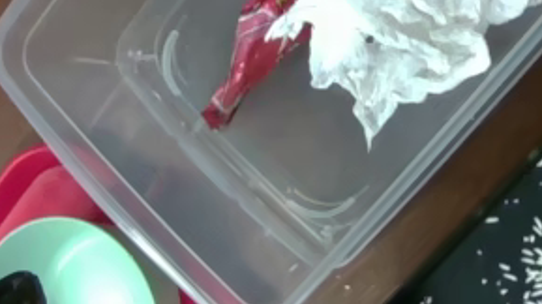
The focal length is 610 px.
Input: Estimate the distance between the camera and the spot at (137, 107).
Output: about 37.2 centimeters
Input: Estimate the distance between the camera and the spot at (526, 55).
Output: about 25.4 centimeters
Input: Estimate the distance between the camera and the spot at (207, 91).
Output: about 35.8 centimeters
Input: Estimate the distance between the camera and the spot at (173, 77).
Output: about 36.6 centimeters
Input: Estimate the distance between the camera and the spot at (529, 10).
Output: about 28.5 centimeters
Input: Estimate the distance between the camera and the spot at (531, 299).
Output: about 30.1 centimeters
